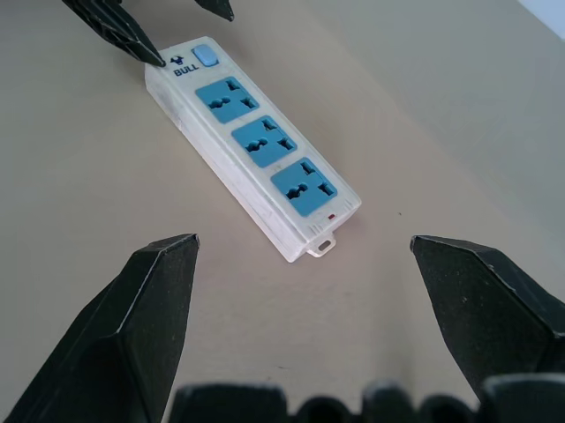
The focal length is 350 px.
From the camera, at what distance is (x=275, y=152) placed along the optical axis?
0.743 feet

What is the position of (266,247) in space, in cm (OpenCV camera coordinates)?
(-0.7, 2.4, 22.9)

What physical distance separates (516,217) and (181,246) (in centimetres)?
34.3

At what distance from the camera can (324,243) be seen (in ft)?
0.80

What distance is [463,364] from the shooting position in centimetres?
7.8

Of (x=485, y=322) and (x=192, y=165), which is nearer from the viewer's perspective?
(x=485, y=322)

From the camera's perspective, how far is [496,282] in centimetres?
6.8

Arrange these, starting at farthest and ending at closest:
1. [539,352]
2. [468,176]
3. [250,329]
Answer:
[468,176] → [250,329] → [539,352]

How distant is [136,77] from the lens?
0.852 feet

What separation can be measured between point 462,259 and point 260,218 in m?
0.16

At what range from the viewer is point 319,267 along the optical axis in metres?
0.23

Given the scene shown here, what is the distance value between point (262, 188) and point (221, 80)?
3.41 inches

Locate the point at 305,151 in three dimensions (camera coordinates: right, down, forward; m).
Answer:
(0.018, -0.040, 0.234)

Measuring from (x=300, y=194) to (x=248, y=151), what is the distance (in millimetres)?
45

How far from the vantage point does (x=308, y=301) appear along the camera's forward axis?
0.724 feet

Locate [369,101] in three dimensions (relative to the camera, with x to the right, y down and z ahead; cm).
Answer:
(8.8, -10.5, 33.4)

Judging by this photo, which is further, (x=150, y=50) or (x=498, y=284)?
(x=150, y=50)

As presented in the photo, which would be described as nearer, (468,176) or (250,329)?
(250,329)

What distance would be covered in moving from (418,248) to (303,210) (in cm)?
11.5

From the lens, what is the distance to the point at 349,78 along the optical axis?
341 millimetres

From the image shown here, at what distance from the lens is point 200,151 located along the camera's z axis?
24.1cm

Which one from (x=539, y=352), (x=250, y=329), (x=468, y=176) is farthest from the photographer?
(x=468, y=176)

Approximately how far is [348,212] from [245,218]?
6.7cm
